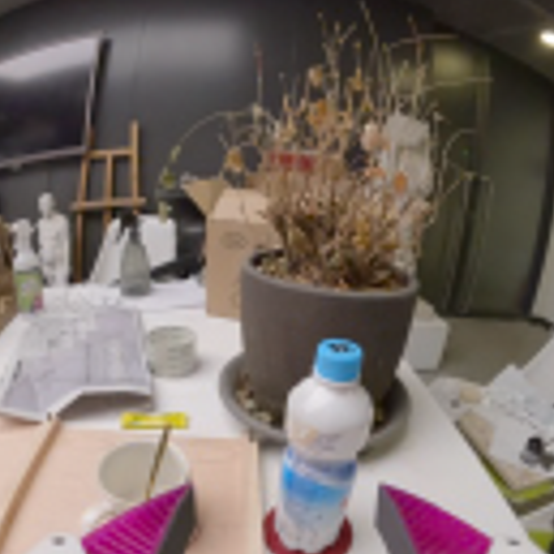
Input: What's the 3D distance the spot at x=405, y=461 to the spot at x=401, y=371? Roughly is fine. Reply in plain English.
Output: Close to 10 inches.
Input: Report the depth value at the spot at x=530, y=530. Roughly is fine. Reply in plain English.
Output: The depth is 22 inches.
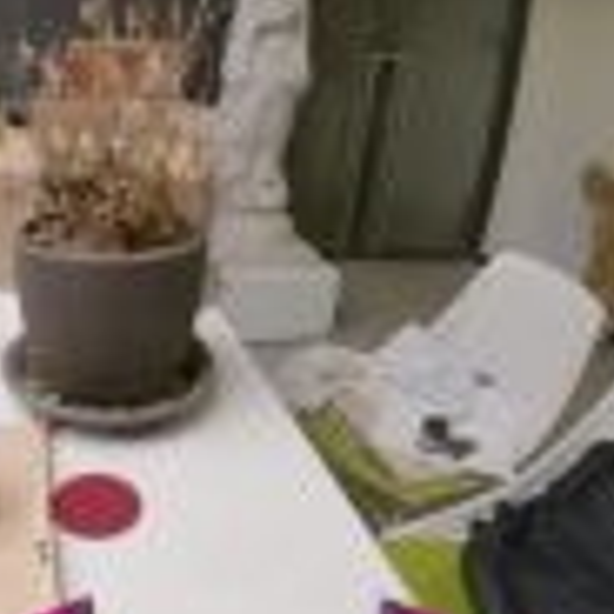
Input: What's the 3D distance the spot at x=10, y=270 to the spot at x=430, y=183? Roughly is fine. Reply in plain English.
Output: Close to 129 inches.
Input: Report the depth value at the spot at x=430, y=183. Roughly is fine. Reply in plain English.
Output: The depth is 149 inches.
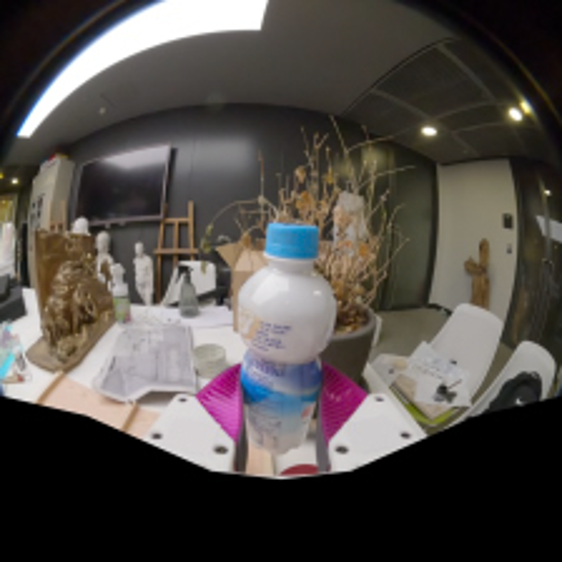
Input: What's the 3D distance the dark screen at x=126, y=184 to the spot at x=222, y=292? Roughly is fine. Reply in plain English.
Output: Close to 73 inches.
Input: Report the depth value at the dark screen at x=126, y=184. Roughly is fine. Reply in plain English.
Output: The depth is 74 inches.
